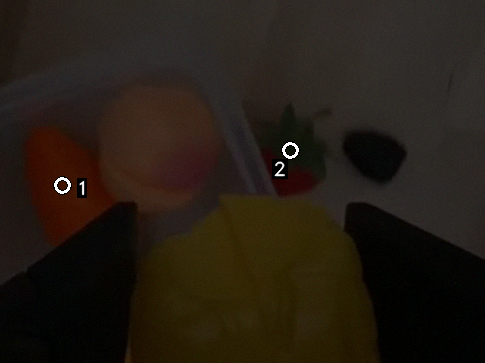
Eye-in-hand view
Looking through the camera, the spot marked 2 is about 24 cm away.
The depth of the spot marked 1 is 22 cm.
